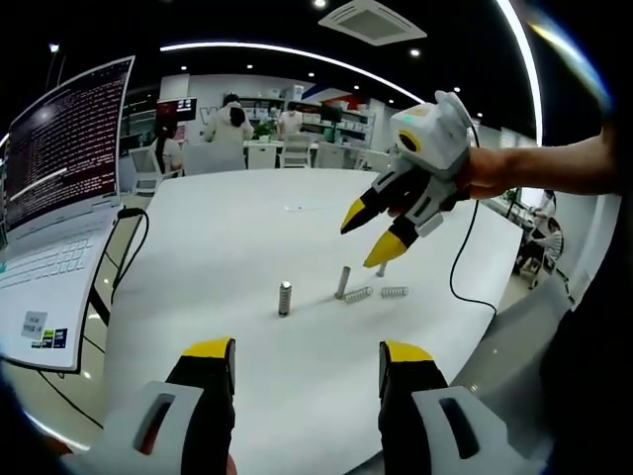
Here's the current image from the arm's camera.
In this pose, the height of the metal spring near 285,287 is 58 millimetres.
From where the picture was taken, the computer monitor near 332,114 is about 3792 millimetres away.
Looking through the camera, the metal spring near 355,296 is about 338 millimetres away.
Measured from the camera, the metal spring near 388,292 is 348 millimetres away.
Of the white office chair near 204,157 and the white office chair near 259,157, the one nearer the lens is the white office chair near 204,157.
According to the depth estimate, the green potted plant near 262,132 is 3276 millimetres from the camera.
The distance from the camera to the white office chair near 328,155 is 3128 millimetres.
